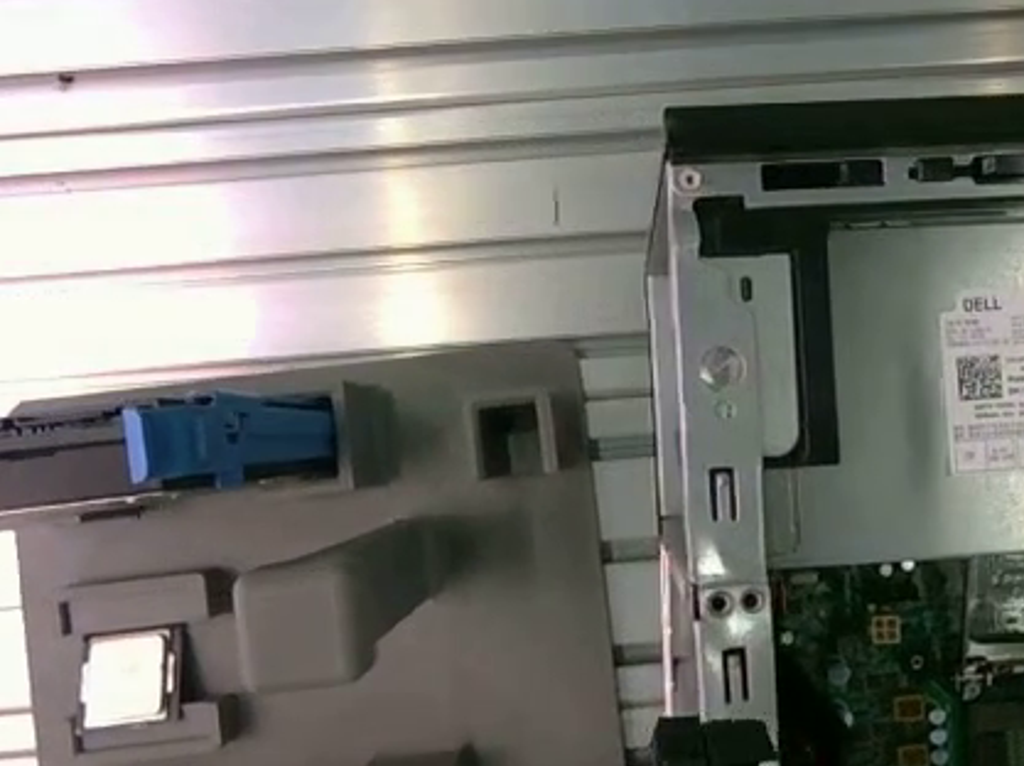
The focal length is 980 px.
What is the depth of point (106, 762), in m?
0.359
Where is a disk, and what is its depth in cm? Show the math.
Pixel: (219, 440)
Endpoints: (229, 394), (229, 487)
Span in the image = 487 - 394 = 93 px
True span ≈ 2.4 cm
Distance from the camera = focal length * true span / span in the image = 980 * 2.4 / 93 = 25.3 cm
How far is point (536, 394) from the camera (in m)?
0.335
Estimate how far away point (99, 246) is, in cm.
37.9
